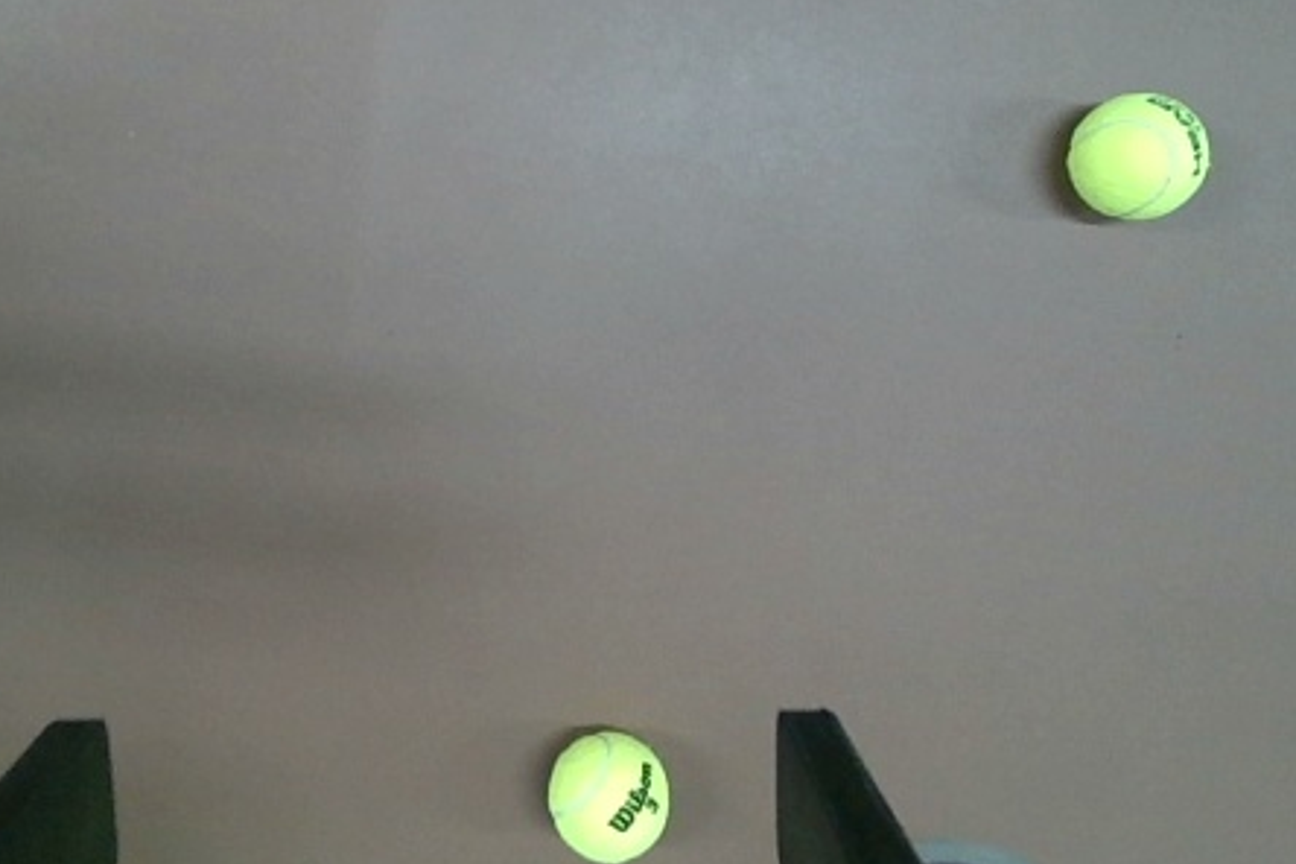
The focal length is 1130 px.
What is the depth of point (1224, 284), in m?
0.638
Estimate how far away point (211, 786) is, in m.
0.675
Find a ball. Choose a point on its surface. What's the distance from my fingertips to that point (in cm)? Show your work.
Where the fingertips would meet: pixel (446, 731), depth ~ 16.4 cm
Ball: pixel (1139, 147), depth ~ 57.5 cm
Ahead = object depth - fingertip depth = 57.5 - 16.4 = 41.1 cm
Right of the fingertips ~ 32.8 cm
Down from the fingertips ~ -14.8 cm
Straight-line distance = sqrt(ahead**2 + right**2 + down**2) = sqrt(41.1**2 + 32.8**2 + (-14.8)**2) = 54.6 cm
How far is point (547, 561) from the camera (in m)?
0.659
